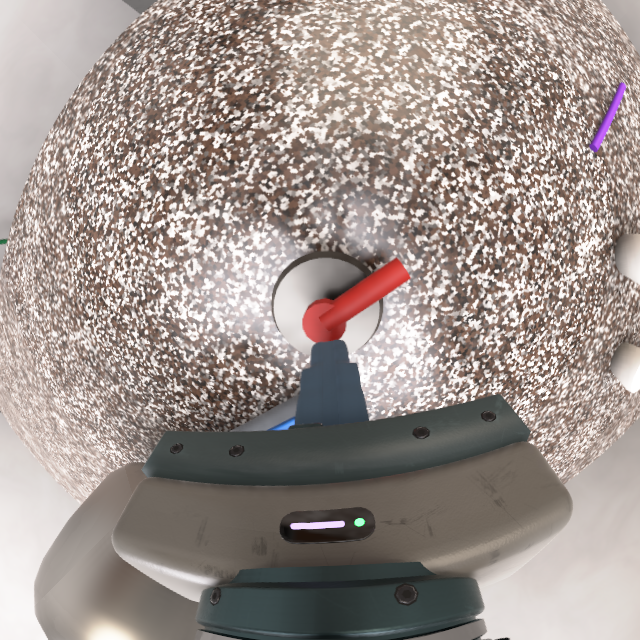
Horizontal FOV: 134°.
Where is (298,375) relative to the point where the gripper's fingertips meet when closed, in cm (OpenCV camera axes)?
(-2.5, 2.7, 7.1)

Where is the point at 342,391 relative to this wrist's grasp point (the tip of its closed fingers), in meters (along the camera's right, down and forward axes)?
(0.003, 0.008, -0.054)

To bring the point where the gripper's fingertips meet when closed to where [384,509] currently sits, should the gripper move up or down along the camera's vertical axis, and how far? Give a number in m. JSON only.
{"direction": "down", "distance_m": 0.017}

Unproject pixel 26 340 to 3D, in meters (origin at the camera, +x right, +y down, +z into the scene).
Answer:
(-0.493, 0.034, 0.265)

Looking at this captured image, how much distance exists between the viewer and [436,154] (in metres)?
0.16

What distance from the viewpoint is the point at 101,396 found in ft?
0.91

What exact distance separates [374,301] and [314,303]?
0.121 feet

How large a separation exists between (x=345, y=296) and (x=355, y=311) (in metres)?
0.01

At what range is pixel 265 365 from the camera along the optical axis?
9.16 inches

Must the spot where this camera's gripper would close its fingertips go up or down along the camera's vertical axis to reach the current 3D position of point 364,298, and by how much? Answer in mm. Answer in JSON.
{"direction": "up", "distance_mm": 34}

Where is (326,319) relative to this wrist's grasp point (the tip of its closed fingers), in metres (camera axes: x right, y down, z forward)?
(-0.002, -0.022, 0.004)

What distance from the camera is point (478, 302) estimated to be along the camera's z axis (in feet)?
0.65

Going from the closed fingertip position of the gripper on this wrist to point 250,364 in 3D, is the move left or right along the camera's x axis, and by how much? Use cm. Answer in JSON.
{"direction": "left", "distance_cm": 6.8}

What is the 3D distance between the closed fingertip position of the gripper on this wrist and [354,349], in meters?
0.04

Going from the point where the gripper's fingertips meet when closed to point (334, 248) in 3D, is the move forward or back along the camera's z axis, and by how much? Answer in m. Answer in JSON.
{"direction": "forward", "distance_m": 0.031}

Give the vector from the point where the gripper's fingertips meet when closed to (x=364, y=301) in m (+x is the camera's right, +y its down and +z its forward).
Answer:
(0.020, -0.032, -0.003)

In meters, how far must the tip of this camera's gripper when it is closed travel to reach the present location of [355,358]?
0.07

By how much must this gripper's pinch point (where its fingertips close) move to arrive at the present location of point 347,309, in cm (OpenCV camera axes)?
(1.0, -2.8, 0.0)

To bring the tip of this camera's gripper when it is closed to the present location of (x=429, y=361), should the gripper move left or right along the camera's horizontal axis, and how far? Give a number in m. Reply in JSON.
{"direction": "right", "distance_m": 0.088}

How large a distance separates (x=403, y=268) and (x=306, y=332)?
0.235 feet
